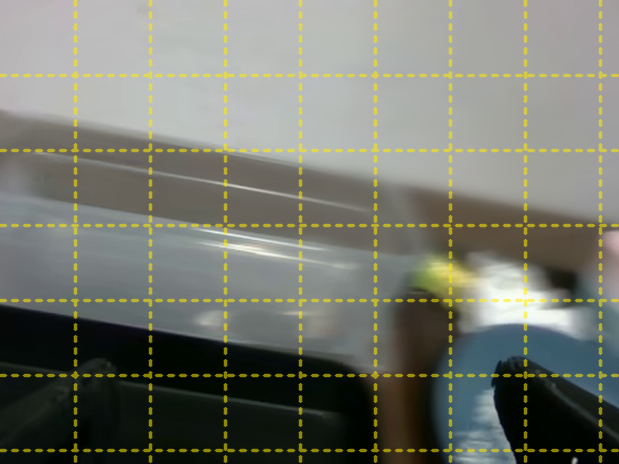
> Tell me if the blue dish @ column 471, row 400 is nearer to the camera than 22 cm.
nope
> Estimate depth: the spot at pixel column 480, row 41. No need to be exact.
roughly 54 cm
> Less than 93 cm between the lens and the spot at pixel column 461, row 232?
yep
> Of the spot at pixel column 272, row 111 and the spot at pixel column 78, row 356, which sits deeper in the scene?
the spot at pixel column 272, row 111
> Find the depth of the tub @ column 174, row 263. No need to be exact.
roughly 26 cm
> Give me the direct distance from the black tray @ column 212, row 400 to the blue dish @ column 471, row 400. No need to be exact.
roughly 18 cm
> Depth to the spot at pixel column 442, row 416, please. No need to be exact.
roughly 25 cm
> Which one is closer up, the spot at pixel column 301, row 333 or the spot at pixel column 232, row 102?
the spot at pixel column 301, row 333
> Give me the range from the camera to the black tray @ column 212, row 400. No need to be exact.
roughly 26 cm
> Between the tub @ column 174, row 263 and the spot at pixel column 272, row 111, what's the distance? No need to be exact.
roughly 38 cm
